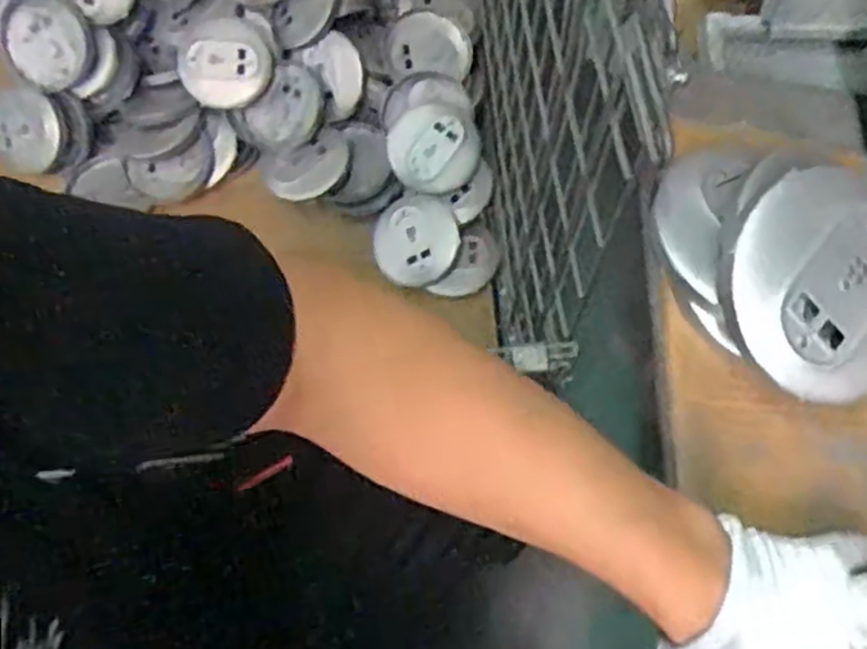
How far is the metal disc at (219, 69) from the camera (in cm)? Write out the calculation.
Endpoints: (177, 63), (273, 63)
True span ≈ 14.1 cm
Span in pixels = 273 − 177 = 96 px
Focal length ≈ 800 px
Distance from the camera = focal length × true span ÷ span in pixels = 800 × 14.1 ÷ 96 = 117.5 cm
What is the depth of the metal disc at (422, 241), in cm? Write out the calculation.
Endpoints: (416, 194), (416, 288)
True span ≈ 13.7 cm
Span in pixels = 288 − 194 = 94 px
Distance from the camera = focal length × true span ÷ span in pixels = 800 × 13.7 ÷ 94 = 116.6 cm
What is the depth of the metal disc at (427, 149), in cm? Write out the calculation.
Endpoints: (386, 149), (481, 149)
True span ≈ 13.8 cm
Span in pixels = 481 − 386 = 95 px
Distance from the camera = focal length × true span ÷ span in pixels = 800 × 13.8 ÷ 95 = 116.2 cm
